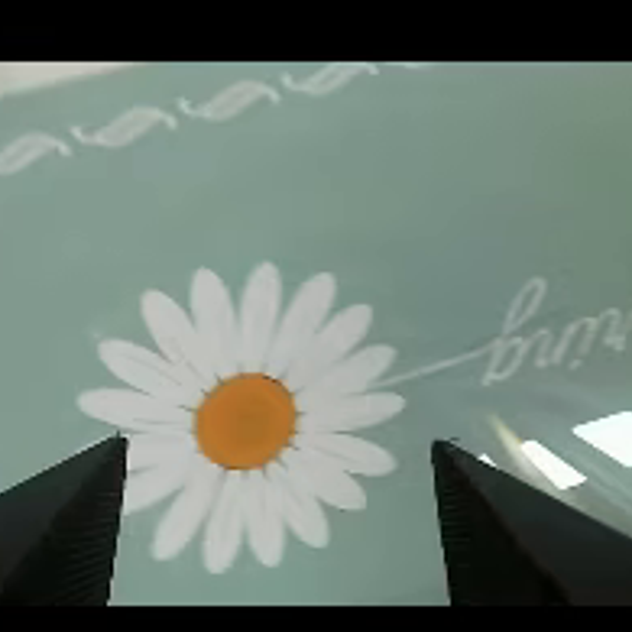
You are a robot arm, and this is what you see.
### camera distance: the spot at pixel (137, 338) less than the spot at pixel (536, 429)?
Yes

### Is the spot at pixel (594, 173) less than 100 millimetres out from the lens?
No

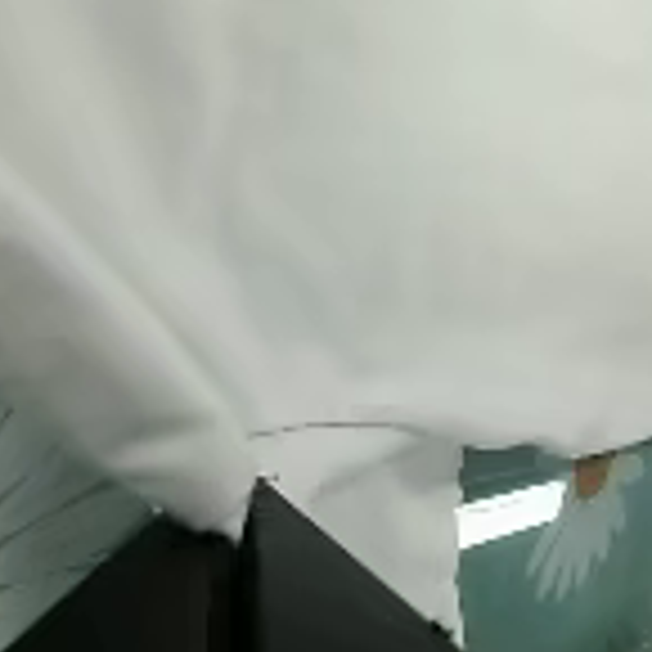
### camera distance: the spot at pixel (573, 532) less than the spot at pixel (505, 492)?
No

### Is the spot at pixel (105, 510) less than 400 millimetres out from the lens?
Yes

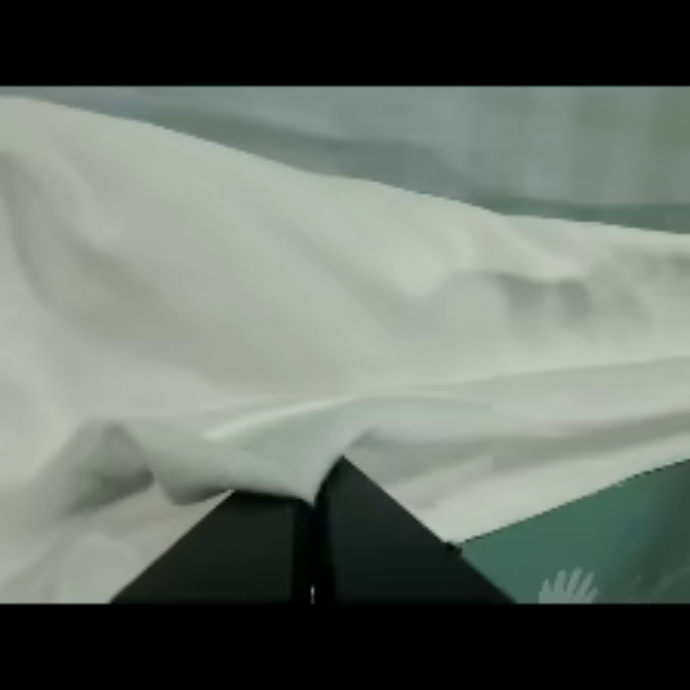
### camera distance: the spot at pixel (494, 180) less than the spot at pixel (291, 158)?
No

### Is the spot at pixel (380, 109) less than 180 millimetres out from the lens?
No

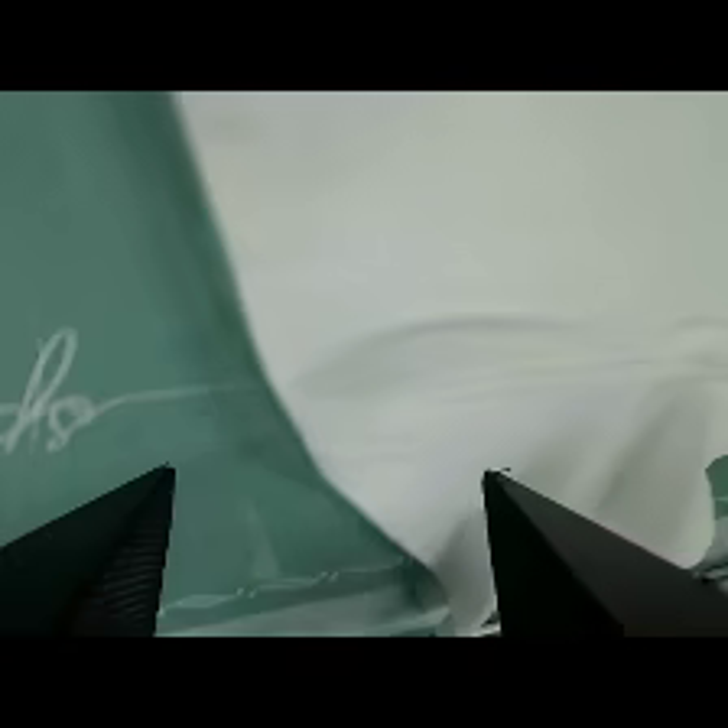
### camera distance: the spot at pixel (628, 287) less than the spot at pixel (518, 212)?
No

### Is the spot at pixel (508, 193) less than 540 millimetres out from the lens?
Yes

